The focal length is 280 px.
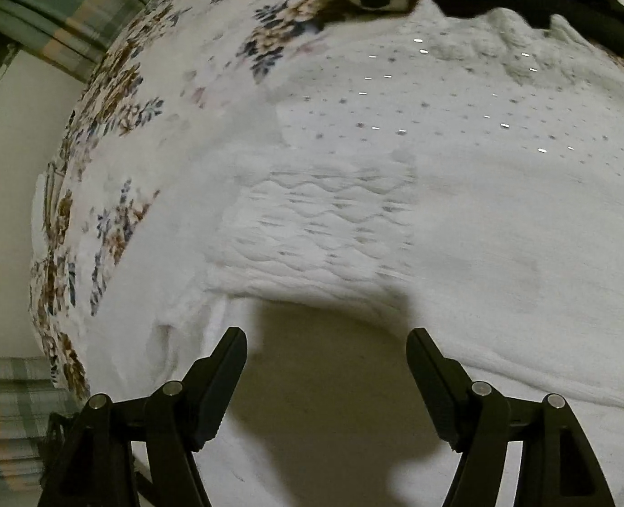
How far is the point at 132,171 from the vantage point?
30.0 centimetres

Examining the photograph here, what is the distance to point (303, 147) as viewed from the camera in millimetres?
193

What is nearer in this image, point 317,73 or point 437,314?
point 437,314

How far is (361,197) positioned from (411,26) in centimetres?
17.5

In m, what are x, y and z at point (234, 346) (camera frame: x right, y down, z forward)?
(-0.029, 0.034, 0.097)

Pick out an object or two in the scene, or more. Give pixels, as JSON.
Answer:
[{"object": "floral bed", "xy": [115, 101]}, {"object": "sleeve", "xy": [314, 228]}]

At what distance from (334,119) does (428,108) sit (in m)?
0.068

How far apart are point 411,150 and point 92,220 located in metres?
0.450

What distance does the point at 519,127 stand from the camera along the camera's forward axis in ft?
0.428

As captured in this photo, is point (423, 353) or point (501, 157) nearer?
point (423, 353)

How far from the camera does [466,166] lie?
0.471ft

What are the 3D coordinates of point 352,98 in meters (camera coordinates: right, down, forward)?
(0.029, -0.115, 0.182)

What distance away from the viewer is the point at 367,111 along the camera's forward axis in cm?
17.6

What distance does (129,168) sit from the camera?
30.5cm

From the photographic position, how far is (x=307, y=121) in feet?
0.640

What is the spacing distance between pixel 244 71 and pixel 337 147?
0.159 m

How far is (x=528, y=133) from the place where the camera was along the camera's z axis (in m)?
0.127
